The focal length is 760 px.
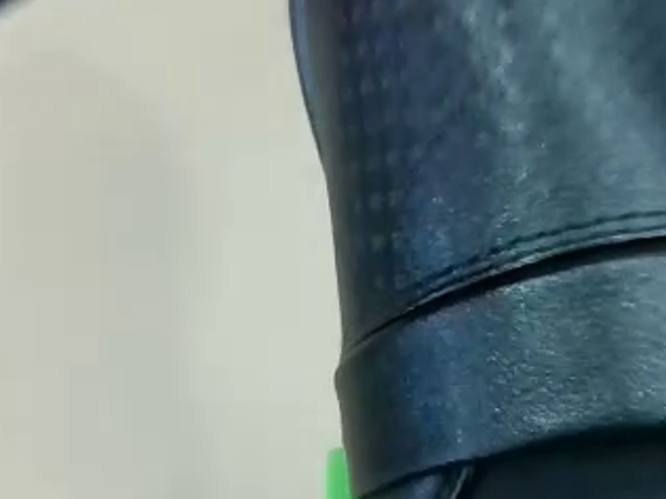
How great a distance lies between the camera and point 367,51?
11.5 cm

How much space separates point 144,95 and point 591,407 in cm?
32.8

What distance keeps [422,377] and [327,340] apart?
0.271m

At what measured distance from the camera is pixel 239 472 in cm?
37.7

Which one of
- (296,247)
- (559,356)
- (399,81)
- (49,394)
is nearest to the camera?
(559,356)

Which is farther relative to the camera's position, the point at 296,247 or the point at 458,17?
the point at 296,247

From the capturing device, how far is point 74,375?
1.279ft

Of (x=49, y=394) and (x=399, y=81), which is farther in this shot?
(x=49, y=394)

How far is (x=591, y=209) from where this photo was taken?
9.3cm

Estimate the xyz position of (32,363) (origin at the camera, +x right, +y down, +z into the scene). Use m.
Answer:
(-0.165, 0.061, 0.394)

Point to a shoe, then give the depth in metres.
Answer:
(527, 182), 0.096 metres

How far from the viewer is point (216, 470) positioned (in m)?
0.379

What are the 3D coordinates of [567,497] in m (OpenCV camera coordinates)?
(0.028, 0.029, 0.084)

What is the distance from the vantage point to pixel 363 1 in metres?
0.116

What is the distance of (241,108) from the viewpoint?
36.4 centimetres

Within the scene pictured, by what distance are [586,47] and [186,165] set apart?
28.9 centimetres

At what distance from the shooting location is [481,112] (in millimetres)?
101
